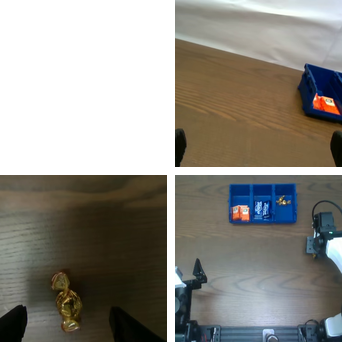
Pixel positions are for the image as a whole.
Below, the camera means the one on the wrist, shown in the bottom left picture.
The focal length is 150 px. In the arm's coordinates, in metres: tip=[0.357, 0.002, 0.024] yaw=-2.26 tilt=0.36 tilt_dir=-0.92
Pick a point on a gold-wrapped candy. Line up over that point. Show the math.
Gold-wrapped candy: at (67, 302)
Where the gripper would land: (68, 292)
Gap right in the picture ≈ 0.000 m
Gap up in the picture ≈ -0.008 m
Picture right, in the arm's axes = (cos(yaw), sin(yaw)) = (cos(-2.26), sin(-2.26)) = (-0.636, -0.772)
Picture up, in the arm's axes = (-sin(yaw), cos(yaw)) = (0.772, -0.636)
Move = gap right · picture right + gap up · picture up = 0.000 · (-0.636, -0.772) + (-0.008) · (0.772, -0.636) = (-0.006, 0.005) m
Target = tip + move = (0.357, 0.002) + (-0.006, 0.005) = (0.351, 0.007) m
Length of the move = √((-0.006)² + 0.005²) = 0.008 m
Lined up before moving (within 0.02 m)? 0.008 < 0.02, so yes
